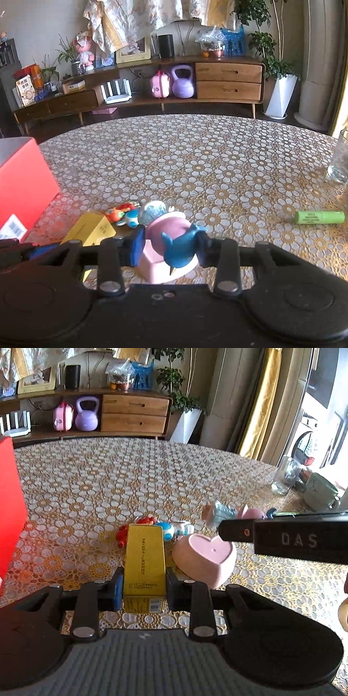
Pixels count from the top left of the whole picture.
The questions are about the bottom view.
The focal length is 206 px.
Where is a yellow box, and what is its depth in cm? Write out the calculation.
Pixel: (145, 568)
Edge pixels: (124, 568), (165, 569)
Size in the image = √((165 - 124)² + (569 - 568)²) = 41 px
Real size ≈ 2.9 cm
Distance = focal length · real size / size in the image = 206 · 2.9 / 41 = 14.6 cm
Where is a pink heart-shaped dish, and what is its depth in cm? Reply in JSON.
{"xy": [204, 557], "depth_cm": 19.3}
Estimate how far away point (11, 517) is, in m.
0.183
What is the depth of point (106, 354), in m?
1.246
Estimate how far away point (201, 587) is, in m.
0.099
